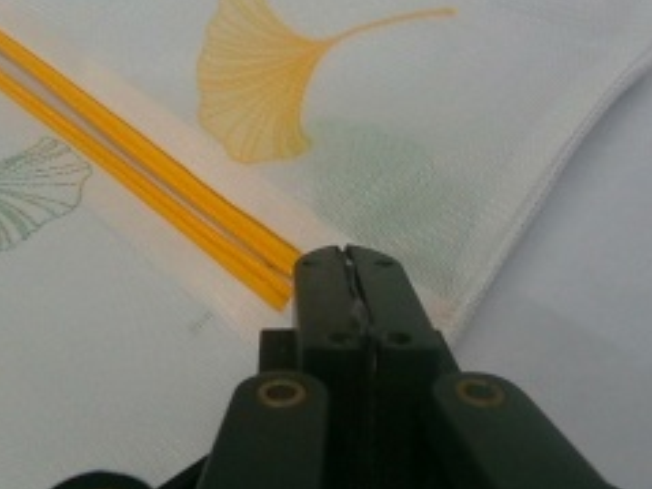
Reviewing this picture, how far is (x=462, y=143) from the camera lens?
4.79 inches

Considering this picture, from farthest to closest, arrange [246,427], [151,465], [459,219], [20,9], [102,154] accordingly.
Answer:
[20,9]
[102,154]
[459,219]
[151,465]
[246,427]

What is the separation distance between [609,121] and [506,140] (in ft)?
0.064

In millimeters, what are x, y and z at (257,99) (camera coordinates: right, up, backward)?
(-16, 33, -138)

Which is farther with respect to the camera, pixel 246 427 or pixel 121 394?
pixel 121 394

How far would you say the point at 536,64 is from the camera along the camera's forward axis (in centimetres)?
12.6

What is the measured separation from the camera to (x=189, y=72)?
0.147 meters

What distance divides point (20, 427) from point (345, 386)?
0.068 metres

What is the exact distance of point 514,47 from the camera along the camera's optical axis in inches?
5.06

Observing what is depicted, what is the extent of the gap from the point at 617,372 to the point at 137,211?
97 mm

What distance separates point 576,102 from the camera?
120 mm

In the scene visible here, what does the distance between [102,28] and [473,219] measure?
0.377 feet

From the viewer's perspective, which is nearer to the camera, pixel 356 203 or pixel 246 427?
pixel 246 427

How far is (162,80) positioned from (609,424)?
0.123 meters

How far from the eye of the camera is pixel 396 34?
137 millimetres

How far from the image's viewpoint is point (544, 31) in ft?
0.422

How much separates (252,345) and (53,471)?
4.1 centimetres

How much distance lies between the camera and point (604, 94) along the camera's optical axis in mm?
120

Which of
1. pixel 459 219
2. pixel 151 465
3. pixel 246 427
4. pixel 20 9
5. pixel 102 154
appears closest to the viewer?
pixel 246 427

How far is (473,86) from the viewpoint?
127 mm

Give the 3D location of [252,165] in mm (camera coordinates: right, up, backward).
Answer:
(-17, 18, -133)

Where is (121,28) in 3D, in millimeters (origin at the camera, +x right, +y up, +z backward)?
(-56, 58, -160)

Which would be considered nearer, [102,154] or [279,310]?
[279,310]
